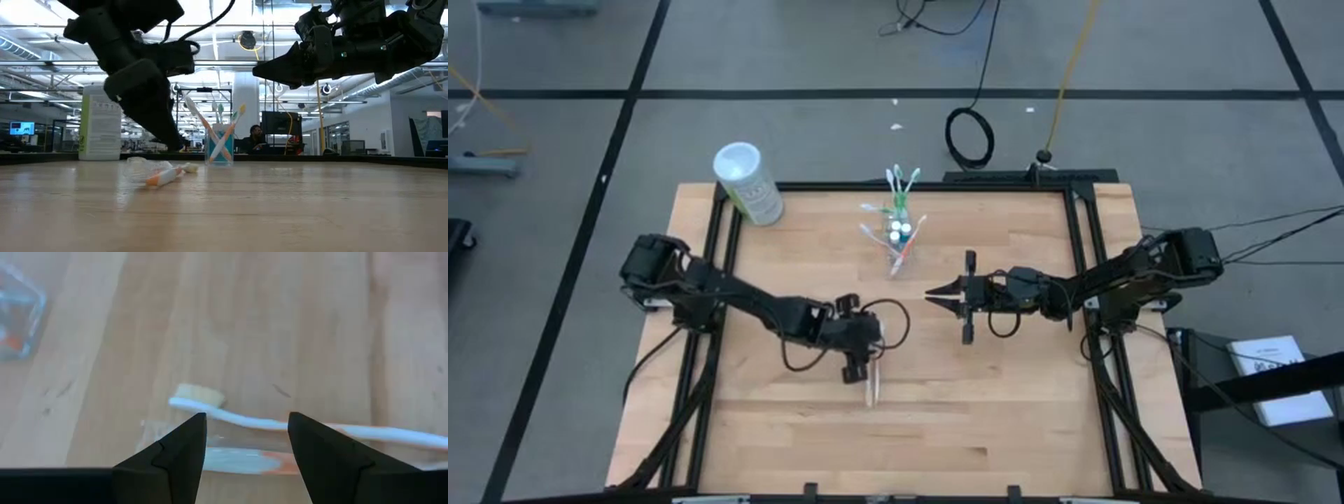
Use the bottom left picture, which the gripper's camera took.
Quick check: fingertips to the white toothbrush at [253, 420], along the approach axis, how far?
About 29 millimeters.

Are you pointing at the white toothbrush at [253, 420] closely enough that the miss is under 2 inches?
Yes.

